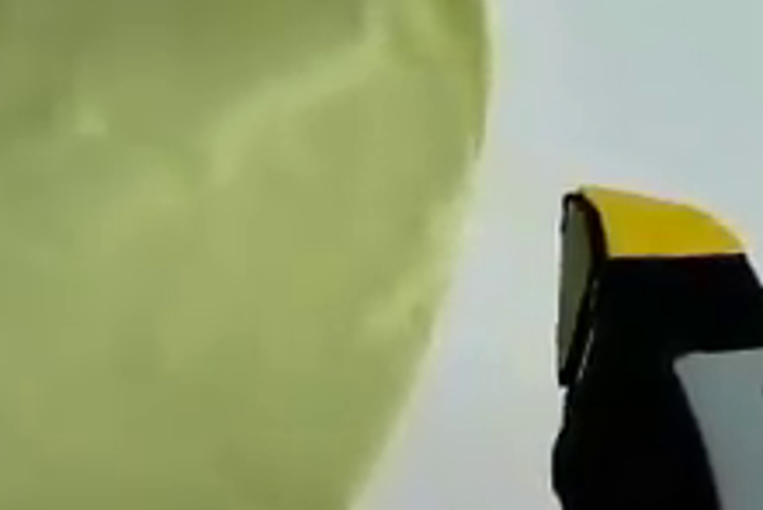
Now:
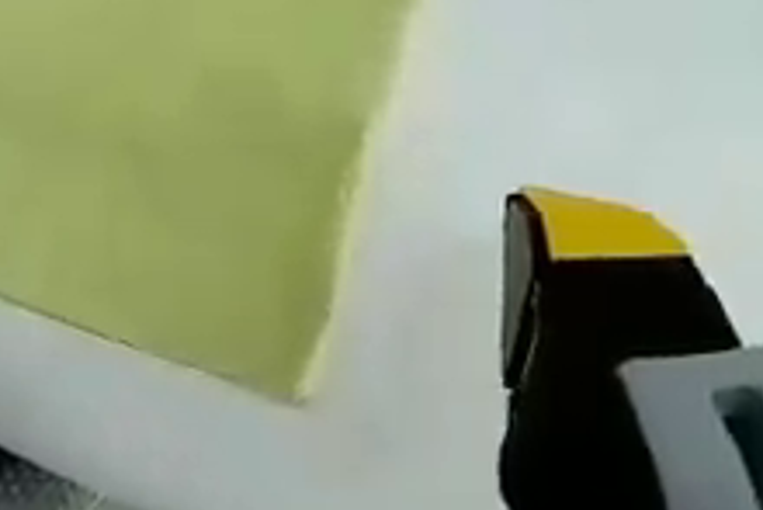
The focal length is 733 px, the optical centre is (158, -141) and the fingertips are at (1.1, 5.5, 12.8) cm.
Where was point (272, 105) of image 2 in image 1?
[270, 476]
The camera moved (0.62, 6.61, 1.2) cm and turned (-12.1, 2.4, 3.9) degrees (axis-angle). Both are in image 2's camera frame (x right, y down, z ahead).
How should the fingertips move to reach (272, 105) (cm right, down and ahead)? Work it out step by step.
Match in image 1: (270, 476)
Lens distortion: too large to triangulate
Depth by eye: about 14.9 cm
Right of the camera: about 2.4 cm
Down from the camera: about 5.3 cm
Offset = (right, down, depth) - fingertips = (2.4, 5.3, 14.9) - (1.1, 5.5, 12.8) = (1.3, -0.2, 2.1) cm
Is that point where the fingertips would close? no
